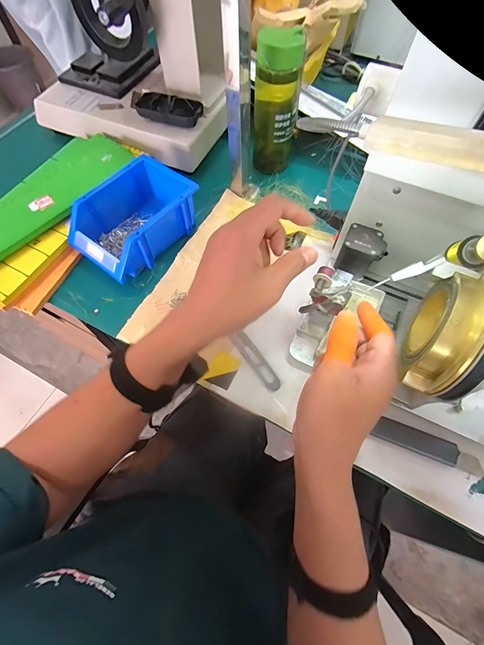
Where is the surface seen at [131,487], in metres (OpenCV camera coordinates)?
(-0.173, 0.258, 0.485)

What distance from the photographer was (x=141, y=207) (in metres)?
0.554

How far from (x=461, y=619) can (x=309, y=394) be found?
1.066 m

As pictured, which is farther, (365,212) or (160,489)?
(160,489)

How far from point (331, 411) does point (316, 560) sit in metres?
0.122

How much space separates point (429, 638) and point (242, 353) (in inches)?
16.73

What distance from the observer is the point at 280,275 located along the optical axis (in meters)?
0.271

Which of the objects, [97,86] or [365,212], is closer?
[365,212]

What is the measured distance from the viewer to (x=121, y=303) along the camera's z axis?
1.541 feet

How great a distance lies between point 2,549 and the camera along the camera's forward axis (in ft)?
0.762

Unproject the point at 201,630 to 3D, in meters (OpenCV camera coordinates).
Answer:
(-0.032, 0.246, 0.249)

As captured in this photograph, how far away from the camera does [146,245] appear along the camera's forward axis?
0.455m

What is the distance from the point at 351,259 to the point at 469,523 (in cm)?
32.6

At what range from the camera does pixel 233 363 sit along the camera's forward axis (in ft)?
1.385

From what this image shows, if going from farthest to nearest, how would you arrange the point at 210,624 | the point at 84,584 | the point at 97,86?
the point at 97,86, the point at 210,624, the point at 84,584

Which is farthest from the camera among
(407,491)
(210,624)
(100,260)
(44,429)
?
(100,260)

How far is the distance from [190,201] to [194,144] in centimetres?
13.5

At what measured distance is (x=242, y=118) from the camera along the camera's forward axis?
0.448 meters

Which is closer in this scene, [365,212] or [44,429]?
[44,429]

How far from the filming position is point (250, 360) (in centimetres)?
42.3

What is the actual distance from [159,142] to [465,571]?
131.8 cm

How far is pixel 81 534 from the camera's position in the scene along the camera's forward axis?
31.2 cm

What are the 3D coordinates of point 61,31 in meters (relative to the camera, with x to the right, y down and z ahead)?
(-0.506, -0.817, 0.873)
